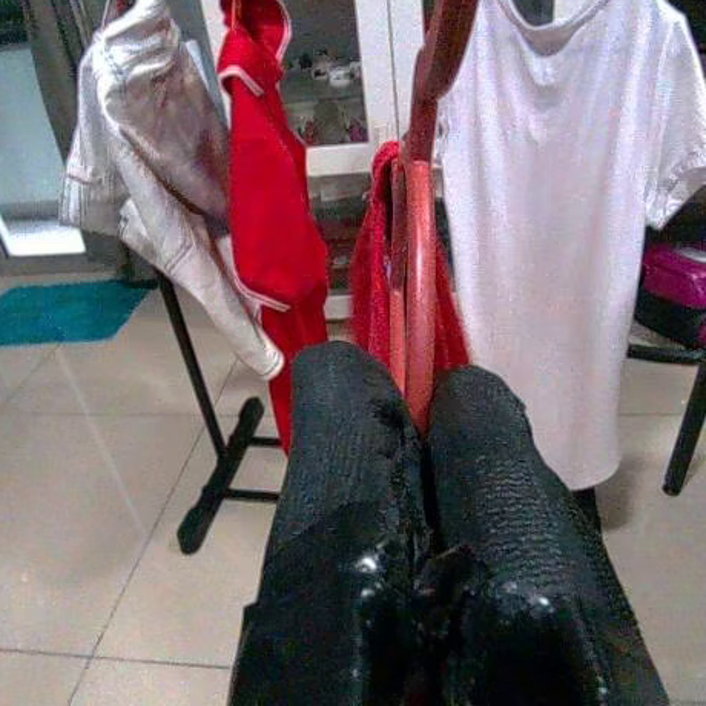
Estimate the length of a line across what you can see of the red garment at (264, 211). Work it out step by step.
True span ≈ 8.5 cm
Edge pixels: (231, 217), (308, 205)
Apparent span = √((308 − 231)² + (217 − 205)²) = 78 px
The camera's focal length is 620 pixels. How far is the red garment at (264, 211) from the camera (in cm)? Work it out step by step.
Depth = focal length × true span / apparent span = 620 × 8.5 / 78 = 67.6 cm
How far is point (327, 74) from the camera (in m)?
1.217
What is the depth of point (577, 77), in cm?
66.3
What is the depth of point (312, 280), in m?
0.714
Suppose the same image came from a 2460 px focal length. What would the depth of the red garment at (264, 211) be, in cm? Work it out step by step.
Depth = focal length × true span / apparent span = 2460 × 8.5 / 78 = 268.1 cm
